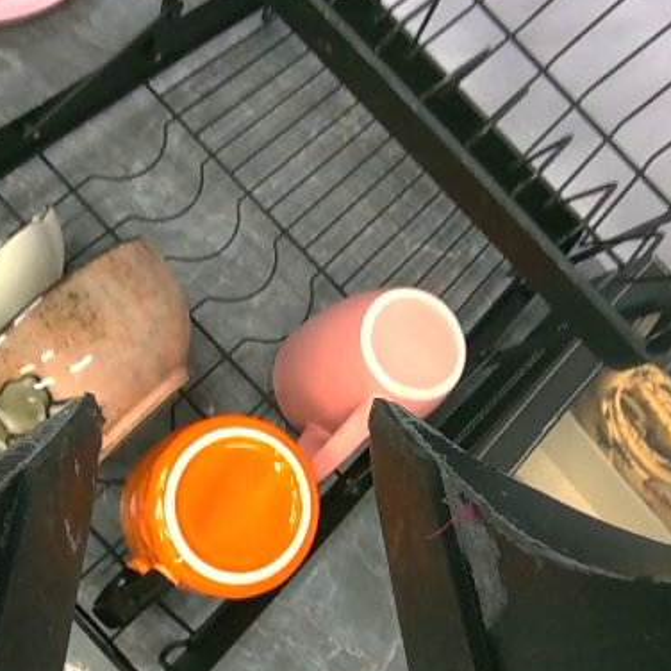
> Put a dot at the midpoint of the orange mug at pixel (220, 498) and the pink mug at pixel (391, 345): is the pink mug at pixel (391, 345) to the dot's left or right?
right
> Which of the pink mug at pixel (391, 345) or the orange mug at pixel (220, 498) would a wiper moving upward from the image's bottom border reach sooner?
the orange mug
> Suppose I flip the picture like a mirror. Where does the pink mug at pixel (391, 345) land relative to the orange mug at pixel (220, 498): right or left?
left
